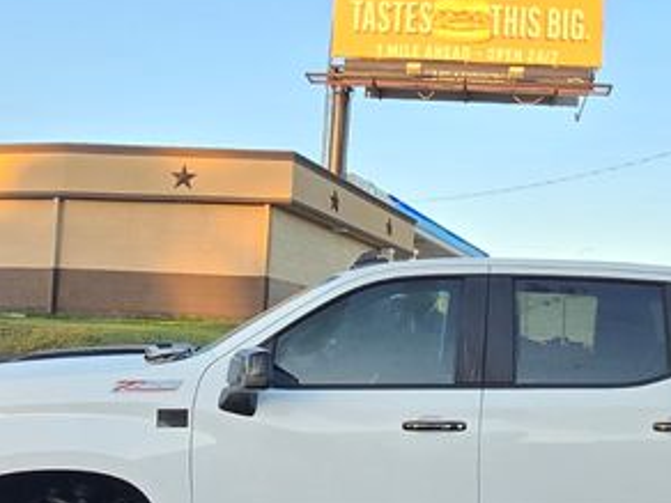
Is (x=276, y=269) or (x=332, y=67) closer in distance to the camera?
(x=276, y=269)

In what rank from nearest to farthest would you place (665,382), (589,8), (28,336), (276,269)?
(665,382), (28,336), (276,269), (589,8)

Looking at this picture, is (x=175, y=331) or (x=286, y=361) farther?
(x=175, y=331)

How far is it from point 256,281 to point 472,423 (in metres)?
21.7

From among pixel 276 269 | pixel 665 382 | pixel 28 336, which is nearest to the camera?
pixel 665 382

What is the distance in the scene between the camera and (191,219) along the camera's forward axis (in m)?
25.6

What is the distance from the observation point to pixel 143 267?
25675mm

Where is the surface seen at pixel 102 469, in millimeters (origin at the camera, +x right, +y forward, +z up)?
(-958, 4051, -914)

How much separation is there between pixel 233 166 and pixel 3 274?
268 inches

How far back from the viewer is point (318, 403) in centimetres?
397

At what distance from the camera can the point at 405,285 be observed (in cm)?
420

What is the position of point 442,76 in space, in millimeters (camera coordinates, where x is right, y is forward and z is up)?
(3634, 31594, 5862)

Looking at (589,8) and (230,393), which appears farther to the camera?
(589,8)

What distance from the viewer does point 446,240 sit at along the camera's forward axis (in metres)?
44.0

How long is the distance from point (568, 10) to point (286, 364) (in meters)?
29.6

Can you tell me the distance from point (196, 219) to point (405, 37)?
35.3 feet

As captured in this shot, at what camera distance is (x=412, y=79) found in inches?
1250

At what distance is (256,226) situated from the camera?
83.8 ft

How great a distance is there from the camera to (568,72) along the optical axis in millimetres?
31129

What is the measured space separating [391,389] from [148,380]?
3.40 ft

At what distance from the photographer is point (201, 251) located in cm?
2555

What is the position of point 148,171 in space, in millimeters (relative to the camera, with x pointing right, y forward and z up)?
(-4767, 25484, 2064)

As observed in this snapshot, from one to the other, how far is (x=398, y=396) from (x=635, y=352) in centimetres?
107
